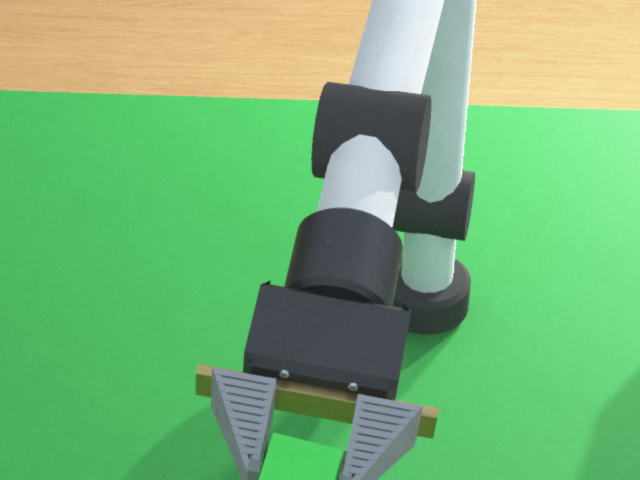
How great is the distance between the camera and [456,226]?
1.417 m

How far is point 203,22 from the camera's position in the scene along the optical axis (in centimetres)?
303.1

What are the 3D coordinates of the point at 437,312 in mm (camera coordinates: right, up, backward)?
(91, -56, -1470)

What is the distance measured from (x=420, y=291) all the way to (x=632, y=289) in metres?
0.184

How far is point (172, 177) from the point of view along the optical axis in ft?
5.348

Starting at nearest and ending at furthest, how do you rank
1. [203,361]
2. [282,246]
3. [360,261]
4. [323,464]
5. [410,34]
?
[323,464] → [360,261] → [410,34] → [203,361] → [282,246]

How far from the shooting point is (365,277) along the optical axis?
3.113 feet

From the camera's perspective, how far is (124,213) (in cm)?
159.4

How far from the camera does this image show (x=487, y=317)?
4.942 ft

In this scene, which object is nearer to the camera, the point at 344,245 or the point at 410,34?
the point at 344,245

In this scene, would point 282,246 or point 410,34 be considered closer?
point 410,34

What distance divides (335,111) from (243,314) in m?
0.511

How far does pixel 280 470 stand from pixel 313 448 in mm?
20

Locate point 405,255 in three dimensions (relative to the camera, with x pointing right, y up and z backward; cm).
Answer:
(6.6, -1.2, -146.7)

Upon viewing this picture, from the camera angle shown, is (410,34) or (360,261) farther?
(410,34)

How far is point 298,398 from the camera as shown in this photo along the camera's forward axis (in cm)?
92.9

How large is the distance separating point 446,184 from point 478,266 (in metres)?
0.164

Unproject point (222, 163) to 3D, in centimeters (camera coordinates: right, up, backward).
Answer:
(-8.4, 6.6, -164.6)

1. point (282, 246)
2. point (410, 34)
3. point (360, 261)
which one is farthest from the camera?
point (282, 246)

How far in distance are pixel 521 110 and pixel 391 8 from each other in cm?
65.7

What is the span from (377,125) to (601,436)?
48.7 centimetres

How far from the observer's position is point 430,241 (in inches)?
56.70

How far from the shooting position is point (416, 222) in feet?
4.666
